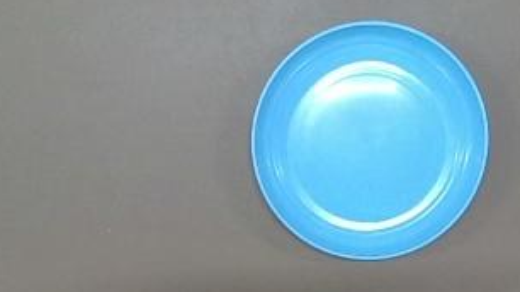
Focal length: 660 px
(1) Does the blue plate at [373, 116] measure less than 100 millimetres from side to side? (yes/no)
Solution: No
